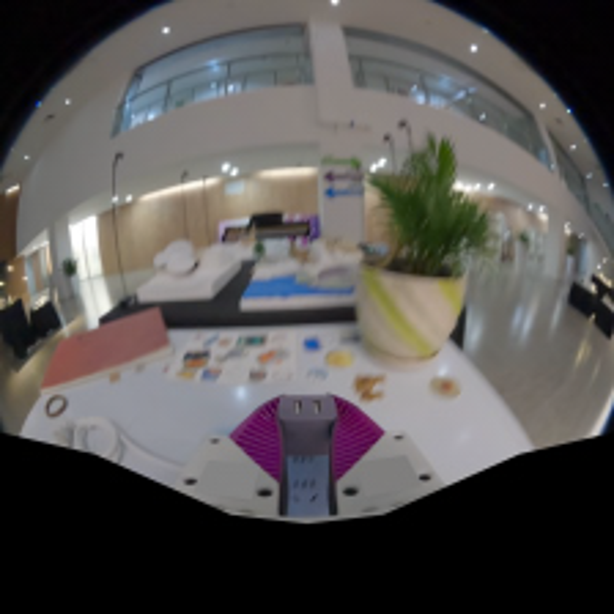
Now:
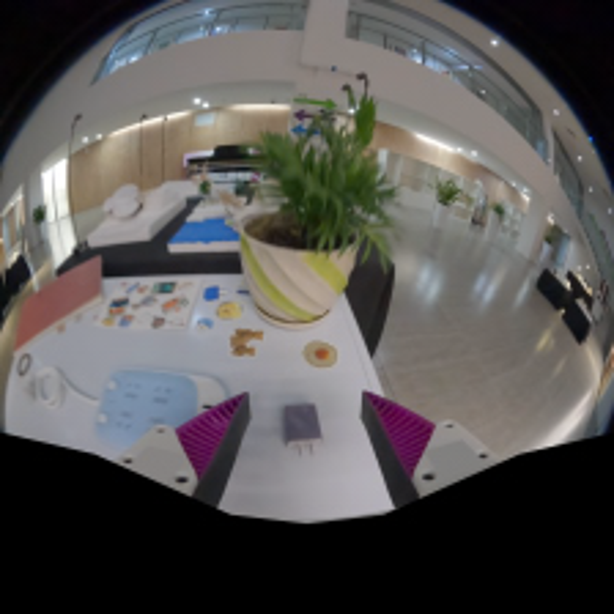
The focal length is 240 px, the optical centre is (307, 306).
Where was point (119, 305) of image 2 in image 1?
[197, 357]
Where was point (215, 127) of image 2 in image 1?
[246, 195]
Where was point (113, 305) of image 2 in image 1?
[188, 357]
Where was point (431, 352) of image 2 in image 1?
hidden
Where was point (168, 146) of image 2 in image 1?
[201, 214]
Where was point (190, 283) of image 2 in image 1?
[283, 335]
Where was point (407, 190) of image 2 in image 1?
hidden
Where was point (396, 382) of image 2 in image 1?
hidden
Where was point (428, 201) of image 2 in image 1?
hidden
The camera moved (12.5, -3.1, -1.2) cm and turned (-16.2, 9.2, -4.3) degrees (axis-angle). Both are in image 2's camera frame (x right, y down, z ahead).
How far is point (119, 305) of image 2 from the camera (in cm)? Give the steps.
In image 1: (197, 357)
Lens distortion: too large to triangulate
Estimated depth ≈ 37.5 cm
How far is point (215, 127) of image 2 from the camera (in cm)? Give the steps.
In image 1: (246, 195)
Lens distortion: too large to triangulate
Estimated depth ≈ 361.2 cm
